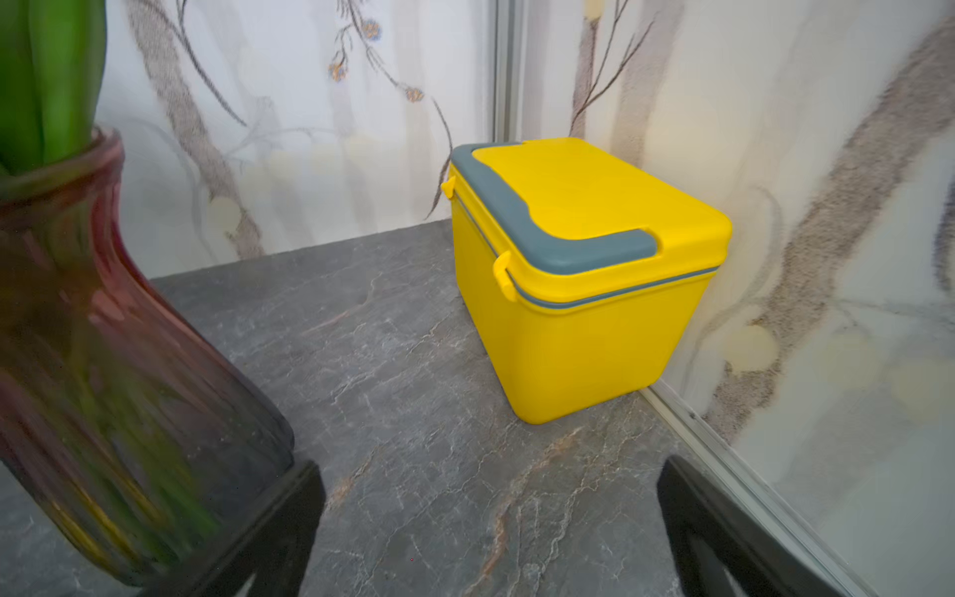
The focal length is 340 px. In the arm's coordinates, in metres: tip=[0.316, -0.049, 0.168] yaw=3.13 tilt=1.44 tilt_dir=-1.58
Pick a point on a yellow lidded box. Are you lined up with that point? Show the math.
Yellow lidded box: pixel (584, 290)
Where the gripper would land if lowered straight down: below the image
Offset right in the image ≈ 0.057 m
Offset up in the image ≈ 0.115 m
Image right, in the arm's axes = (cos(yaw), sin(yaw)) = (cos(3.13), sin(3.13)) = (-1.000, 0.012)
Image up, in the arm's axes = (-sin(yaw), cos(yaw)) = (-0.012, -1.000)
Move = offset right * image right + offset up * image up = 0.057 * (-1.000, 0.012) + 0.115 * (-0.012, -1.000) = (-0.058, -0.114) m
Goal = tip + move = (0.316, -0.049) + (-0.058, -0.114) = (0.258, -0.163) m
Length of the move = sqrt((-0.058)^2 + (-0.114)^2) = 0.128 m
Lined up (within 0.02 m)? 0.128 >= 0.02, so no
